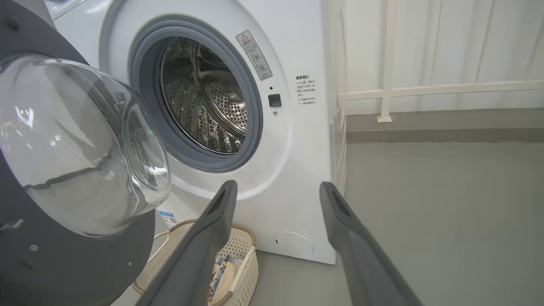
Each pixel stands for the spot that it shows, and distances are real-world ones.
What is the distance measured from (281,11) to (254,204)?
1.285 ft

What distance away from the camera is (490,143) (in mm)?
885

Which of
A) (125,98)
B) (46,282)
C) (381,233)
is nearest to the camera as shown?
(46,282)

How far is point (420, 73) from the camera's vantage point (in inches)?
37.78

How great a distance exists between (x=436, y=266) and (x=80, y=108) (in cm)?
75.5

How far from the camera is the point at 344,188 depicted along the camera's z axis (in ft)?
2.568

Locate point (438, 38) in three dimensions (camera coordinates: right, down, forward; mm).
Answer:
(702, -475, 849)

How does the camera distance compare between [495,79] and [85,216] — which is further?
[495,79]

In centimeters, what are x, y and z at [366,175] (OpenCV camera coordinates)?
(39.1, 9.5, 85.6)

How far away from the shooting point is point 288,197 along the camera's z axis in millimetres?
458

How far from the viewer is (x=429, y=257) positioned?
1.694 feet

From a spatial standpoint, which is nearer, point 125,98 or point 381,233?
point 125,98

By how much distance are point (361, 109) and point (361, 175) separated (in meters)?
0.435

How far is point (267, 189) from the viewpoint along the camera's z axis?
467 millimetres

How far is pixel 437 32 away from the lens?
0.849m

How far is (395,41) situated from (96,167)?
3.770 feet

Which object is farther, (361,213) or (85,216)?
(361,213)

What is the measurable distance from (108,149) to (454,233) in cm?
80.4

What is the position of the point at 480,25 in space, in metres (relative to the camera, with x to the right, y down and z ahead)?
(0.847, -0.509, 0.796)

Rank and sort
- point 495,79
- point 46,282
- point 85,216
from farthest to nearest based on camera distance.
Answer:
point 495,79
point 85,216
point 46,282

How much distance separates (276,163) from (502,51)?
1.104 m

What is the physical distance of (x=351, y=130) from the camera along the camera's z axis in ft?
3.535

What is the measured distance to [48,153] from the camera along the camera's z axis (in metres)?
0.213
